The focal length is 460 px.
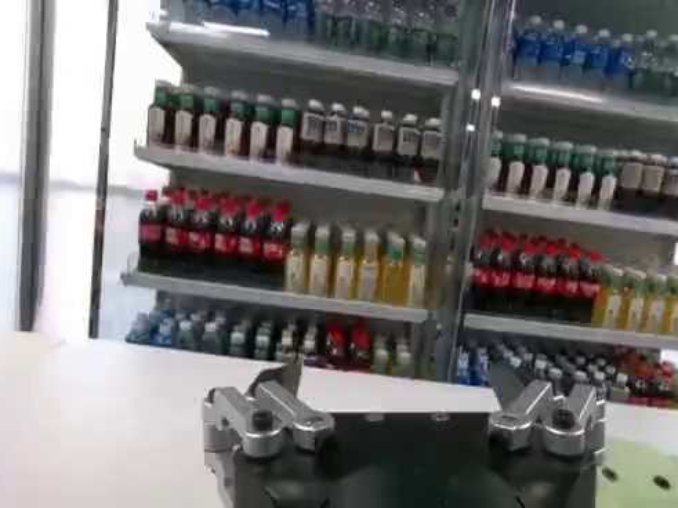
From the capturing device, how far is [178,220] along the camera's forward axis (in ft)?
4.409

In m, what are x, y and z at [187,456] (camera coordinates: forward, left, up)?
(0.408, 0.133, -0.178)

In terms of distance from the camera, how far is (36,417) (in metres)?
0.441

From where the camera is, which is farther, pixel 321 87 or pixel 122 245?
pixel 122 245

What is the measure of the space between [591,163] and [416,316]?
0.729 meters

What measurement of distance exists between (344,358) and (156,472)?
1003 millimetres

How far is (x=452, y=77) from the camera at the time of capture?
1.324 metres

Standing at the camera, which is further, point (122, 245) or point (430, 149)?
point (122, 245)

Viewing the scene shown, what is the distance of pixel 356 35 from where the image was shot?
136.3cm

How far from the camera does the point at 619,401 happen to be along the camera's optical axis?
1.359 meters

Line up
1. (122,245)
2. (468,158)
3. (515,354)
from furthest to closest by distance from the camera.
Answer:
(122,245), (515,354), (468,158)

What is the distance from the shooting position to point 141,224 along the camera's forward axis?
1.347 meters

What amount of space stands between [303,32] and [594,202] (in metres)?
1.037

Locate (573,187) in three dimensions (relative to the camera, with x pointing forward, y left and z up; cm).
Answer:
(137.8, -73.6, 21.0)

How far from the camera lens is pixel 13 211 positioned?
1.950m

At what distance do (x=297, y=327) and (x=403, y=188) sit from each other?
572mm

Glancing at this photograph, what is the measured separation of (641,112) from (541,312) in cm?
69.9

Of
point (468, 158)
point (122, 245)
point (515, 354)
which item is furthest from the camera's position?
point (122, 245)

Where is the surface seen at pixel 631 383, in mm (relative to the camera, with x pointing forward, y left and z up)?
(1369, -929, -410)

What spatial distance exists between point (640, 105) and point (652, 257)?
0.640 m

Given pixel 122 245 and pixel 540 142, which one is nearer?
pixel 540 142

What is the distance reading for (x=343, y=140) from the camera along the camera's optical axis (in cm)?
136.4

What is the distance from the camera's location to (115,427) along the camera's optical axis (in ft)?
1.449
